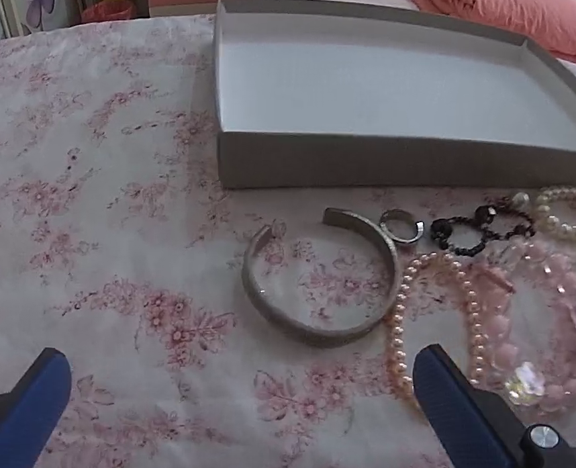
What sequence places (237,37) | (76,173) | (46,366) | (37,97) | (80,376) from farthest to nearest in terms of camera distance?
(237,37), (37,97), (76,173), (80,376), (46,366)

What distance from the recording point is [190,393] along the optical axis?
0.448 ft

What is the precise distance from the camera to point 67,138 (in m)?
0.23

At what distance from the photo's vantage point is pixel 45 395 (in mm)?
84

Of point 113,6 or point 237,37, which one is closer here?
point 237,37

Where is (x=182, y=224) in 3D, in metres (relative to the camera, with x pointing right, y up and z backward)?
(-0.049, 0.004, -0.188)

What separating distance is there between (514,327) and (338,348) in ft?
0.28

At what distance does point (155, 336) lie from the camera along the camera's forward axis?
149mm

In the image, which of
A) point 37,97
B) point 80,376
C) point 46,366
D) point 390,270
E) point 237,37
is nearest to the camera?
point 46,366

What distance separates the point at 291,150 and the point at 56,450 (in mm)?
159

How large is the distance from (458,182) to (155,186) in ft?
0.54

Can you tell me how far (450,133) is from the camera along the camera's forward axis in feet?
0.84

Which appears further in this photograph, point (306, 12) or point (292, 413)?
point (306, 12)

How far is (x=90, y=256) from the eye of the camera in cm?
17.0

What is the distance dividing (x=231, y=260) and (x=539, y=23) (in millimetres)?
1347

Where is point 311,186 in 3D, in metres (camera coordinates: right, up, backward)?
(0.012, 0.024, -0.208)

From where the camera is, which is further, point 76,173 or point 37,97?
point 37,97

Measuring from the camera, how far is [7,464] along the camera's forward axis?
60 millimetres

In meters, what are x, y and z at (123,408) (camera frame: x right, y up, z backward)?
(-0.057, -0.062, -0.129)

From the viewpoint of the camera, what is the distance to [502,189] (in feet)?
0.74

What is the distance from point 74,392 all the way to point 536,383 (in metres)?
0.18

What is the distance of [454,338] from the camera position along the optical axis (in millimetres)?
161

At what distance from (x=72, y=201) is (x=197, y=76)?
5.49 inches
